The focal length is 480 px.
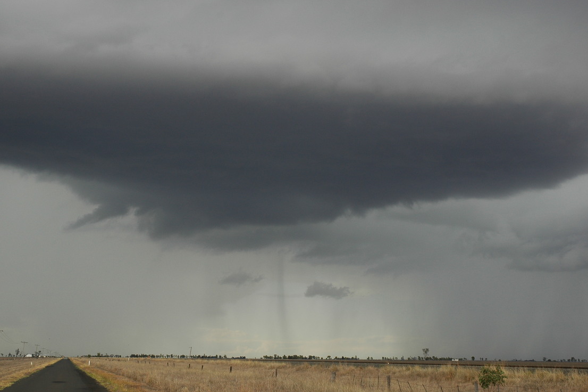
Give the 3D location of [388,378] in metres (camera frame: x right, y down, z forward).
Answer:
(7.02, 13.64, 35.41)

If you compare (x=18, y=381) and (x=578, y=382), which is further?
(x=18, y=381)

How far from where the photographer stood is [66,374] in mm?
68015

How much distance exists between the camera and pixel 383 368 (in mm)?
73814

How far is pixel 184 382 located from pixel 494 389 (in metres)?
27.1

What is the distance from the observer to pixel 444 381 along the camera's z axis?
5018cm

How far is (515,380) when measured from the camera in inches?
1766

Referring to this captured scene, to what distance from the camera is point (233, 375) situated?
57710mm

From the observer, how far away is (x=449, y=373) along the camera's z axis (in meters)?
53.5

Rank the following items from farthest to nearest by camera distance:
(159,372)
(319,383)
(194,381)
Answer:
(159,372)
(194,381)
(319,383)

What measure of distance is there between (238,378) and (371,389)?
18.3 meters

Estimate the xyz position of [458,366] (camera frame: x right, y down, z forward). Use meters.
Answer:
(21.67, 22.48, 62.74)

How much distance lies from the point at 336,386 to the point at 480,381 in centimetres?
1069

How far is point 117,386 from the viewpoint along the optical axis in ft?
135

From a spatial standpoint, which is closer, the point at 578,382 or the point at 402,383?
the point at 578,382

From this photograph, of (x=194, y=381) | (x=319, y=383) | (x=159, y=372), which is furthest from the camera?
(x=159, y=372)

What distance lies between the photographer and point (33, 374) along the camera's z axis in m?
69.0

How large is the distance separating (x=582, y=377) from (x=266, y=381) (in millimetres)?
27919

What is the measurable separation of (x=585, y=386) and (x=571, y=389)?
3.43 ft

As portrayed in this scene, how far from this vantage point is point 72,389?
3803 centimetres

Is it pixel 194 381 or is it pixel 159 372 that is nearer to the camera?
pixel 194 381

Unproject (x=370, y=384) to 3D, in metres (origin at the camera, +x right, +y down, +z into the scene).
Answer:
(7.12, 17.50, 44.15)

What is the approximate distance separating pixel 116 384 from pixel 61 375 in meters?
23.5
